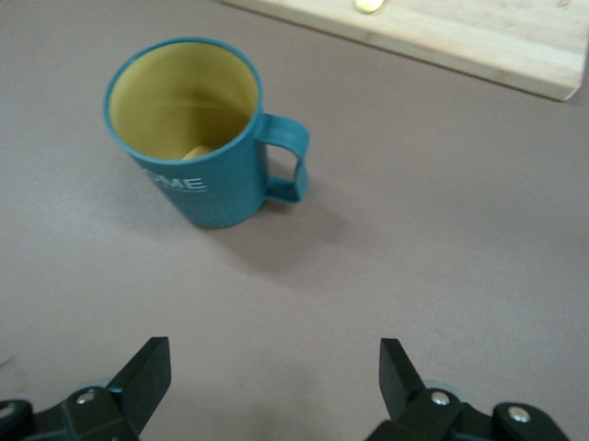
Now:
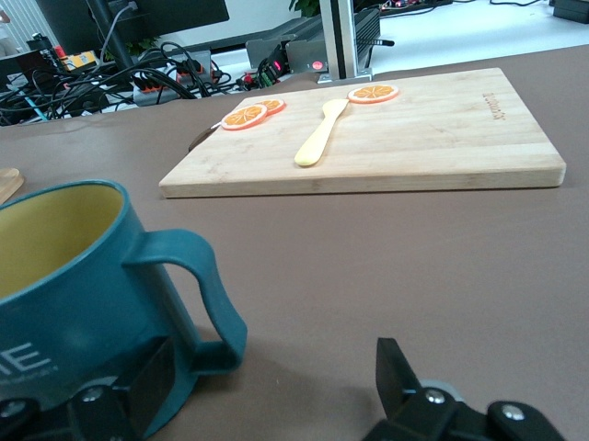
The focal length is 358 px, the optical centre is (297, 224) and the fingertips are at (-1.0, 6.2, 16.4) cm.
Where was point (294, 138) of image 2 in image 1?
out of view
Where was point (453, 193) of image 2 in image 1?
[480, 82]
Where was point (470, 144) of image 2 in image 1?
[519, 34]
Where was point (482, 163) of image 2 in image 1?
[518, 62]
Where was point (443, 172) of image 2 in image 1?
[481, 61]
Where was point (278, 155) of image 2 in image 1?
out of view
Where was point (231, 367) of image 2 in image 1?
[292, 200]
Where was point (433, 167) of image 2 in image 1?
[475, 53]
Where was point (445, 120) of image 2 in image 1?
out of view
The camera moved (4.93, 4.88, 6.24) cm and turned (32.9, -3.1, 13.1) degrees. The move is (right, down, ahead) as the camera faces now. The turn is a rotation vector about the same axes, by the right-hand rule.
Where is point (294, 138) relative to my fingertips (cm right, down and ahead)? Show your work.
Same point in image 1: out of view, so can't triangulate
Depth by eye ≈ 36.0 cm
Right of the camera = (x - centre x) × depth / focal length = (294 - 297) × 36.0 / 358 = -0.3 cm
Down from the camera = (y - centre y) × depth / focal length = (138 - 224) × 36.0 / 358 = -8.6 cm
Offset = (right, down, depth) - fingertips = (-0.3, -8.6, 36.0) - (-1.0, 6.2, 16.4) = (0.7, -14.8, 19.6) cm
Between the fingers? no
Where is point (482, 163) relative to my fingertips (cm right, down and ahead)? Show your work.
Same point in image 1: (518, 62)
Lens distortion: small
With the camera's turn undone = (518, 62) rotated by (-32.9, 3.1, -13.1) degrees = (502, 231)
Parallax in y = 231 - 163 = 68 px
Pixels from centre = 231 - 224 = 7 px
Depth = (focal length × move down - pixels from centre × move ahead) / parallax = (358 × 4.88 - 7 × 6.24) / 68 = (1747.04 - 43.68) / 68 = 1703.36 / 68 = 25.0 cm
Right of the camera ≈ 13.0 cm
Down from the camera ≈ -4.4 cm
Offset = (right, down, depth) - fingertips = (13.0, -4.4, 25.0) - (-1.0, 6.2, 16.4) = (14.0, -10.6, 8.6) cm
Between the fingers? no
